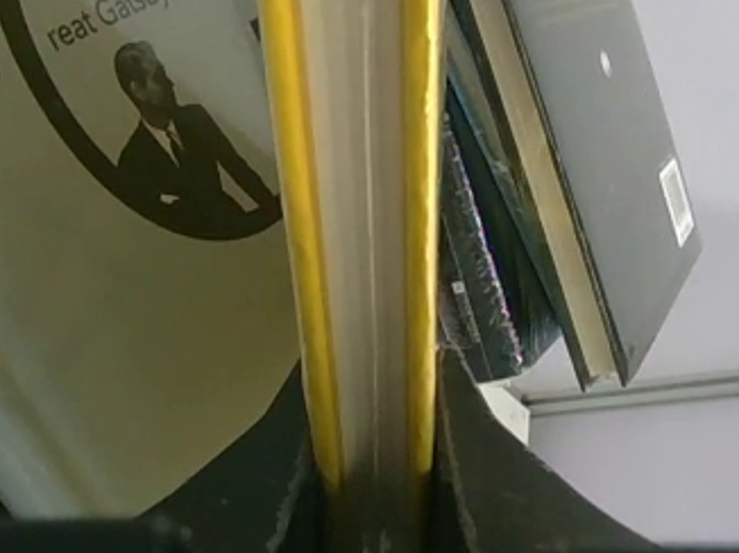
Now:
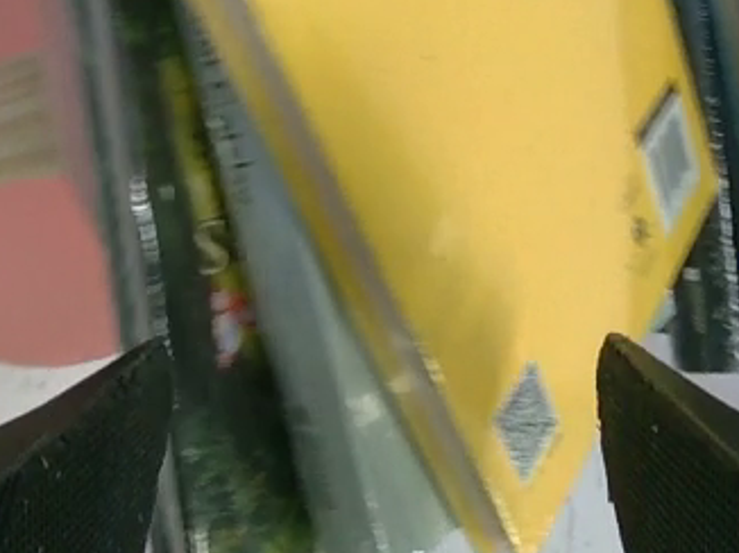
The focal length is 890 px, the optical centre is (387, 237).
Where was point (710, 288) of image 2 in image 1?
[479, 298]
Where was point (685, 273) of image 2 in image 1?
[453, 288]
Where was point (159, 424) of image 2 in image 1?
on the gripper
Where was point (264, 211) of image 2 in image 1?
out of view
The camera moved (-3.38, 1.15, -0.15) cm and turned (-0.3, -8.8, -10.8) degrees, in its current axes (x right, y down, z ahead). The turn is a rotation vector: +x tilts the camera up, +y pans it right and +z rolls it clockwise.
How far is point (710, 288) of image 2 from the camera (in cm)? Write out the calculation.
In image 1: (479, 298)
Lens distortion: small
Without the rotation = (479, 298) rotated by (0.3, 8.8, 10.8) degrees = (606, 325)
Parallax in x = 606 - 710 = -104 px
Pixels from centre = 606 - 387 = 219 px
Depth = (focal length * move right - pixels from centre * move ahead) / parallax = (890 * (-3.38) - 219 * (-0.15)) / (-104) = (-3008.2 - (-32.85)) / (-104) = -2975.35 / (-104) = 28.6 cm
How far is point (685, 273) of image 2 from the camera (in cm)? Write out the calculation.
In image 1: (453, 288)
Lens distortion: small
Without the rotation = (453, 288) rotated by (0.3, 8.8, 10.8) degrees = (582, 309)
Parallax in x = 582 - 685 = -103 px
Pixels from centre = 582 - 387 = 195 px
Depth = (focal length * move right - pixels from centre * move ahead) / parallax = (890 * (-3.38) - 195 * (-0.15)) / (-103) = (-3008.2 - (-29.25)) / (-103) = -2978.95 / (-103) = 28.9 cm
